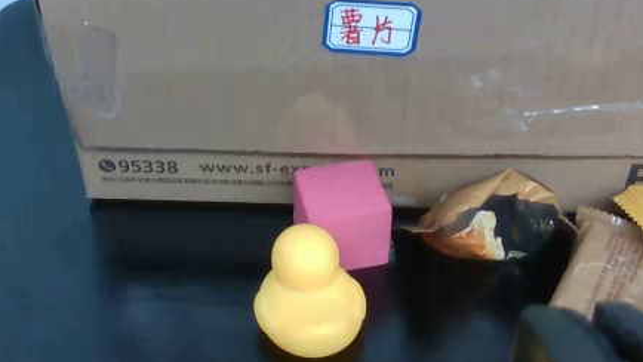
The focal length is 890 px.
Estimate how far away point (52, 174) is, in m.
0.470
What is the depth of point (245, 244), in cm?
42.1
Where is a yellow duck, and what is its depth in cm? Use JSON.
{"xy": [308, 297], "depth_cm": 36.4}
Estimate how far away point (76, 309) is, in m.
0.396
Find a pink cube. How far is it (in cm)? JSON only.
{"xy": [342, 212], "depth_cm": 38.6}
